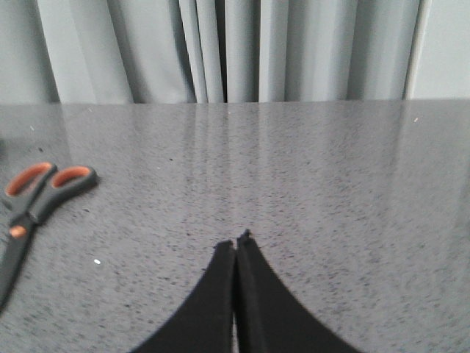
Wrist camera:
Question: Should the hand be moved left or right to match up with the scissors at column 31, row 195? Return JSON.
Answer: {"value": "left"}

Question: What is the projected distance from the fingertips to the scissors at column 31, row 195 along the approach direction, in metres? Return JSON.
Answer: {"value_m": 0.193}

